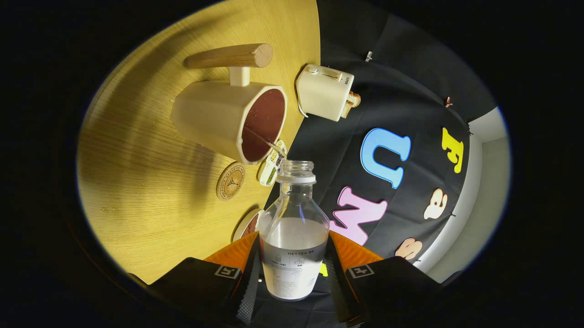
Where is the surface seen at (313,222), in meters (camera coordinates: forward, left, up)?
(0.105, -0.013, -0.045)

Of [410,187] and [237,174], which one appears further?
[410,187]

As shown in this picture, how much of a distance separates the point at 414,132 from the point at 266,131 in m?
0.96

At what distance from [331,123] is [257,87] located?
728mm

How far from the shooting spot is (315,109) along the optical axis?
1.584 feet

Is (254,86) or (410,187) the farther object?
(410,187)

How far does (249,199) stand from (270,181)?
10.8 centimetres

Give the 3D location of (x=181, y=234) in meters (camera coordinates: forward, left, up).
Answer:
(0.158, 0.176, -0.115)

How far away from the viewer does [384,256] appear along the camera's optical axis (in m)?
0.67

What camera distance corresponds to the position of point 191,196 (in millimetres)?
175

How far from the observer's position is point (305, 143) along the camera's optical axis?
75.3cm

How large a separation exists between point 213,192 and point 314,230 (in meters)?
0.20

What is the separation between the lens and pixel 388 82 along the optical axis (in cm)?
70.6

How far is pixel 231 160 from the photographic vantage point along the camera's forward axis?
0.25m

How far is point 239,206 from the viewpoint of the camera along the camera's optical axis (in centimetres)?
34.4

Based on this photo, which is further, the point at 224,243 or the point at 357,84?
the point at 357,84

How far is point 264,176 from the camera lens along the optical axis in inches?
16.43

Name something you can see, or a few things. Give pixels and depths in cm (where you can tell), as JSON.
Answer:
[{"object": "clear plastic bottle", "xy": [294, 237]}, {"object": "light wooden round table", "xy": [137, 181]}, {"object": "small printed packet", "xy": [272, 164], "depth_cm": 44.0}, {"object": "printed emblem", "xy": [231, 181], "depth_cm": 26.6}]
